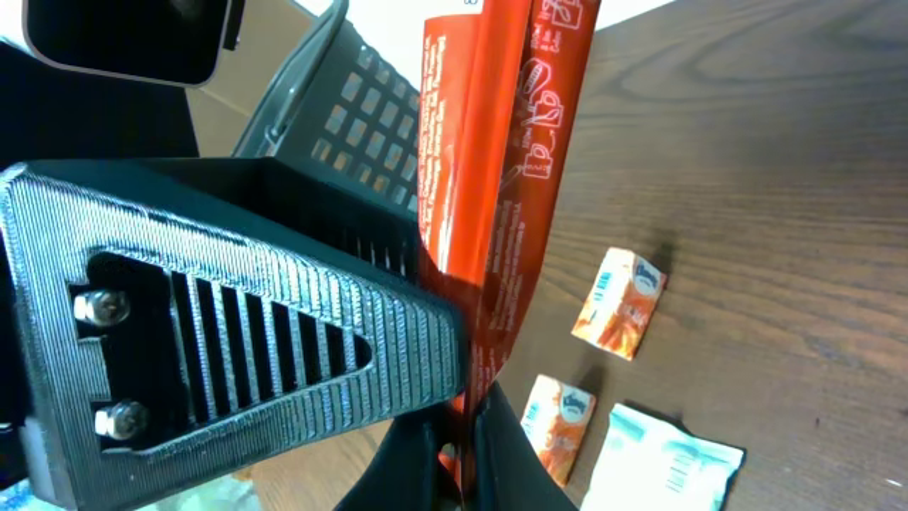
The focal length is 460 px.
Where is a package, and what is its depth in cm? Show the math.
Pixel: (619, 305)
Endpoints: (601, 348), (641, 257)
Apparent size = √((641 − 601)² + (348 − 257)²) = 99 px
Physical size ≈ 7.3 cm
Depth = focal length × physical size / apparent size = 460 × 7.3 / 99 = 33.9 cm
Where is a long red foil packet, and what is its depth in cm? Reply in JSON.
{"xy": [505, 47], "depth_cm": 7.0}
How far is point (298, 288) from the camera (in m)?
0.074
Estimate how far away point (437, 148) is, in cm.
7.5
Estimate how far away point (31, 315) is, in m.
0.076
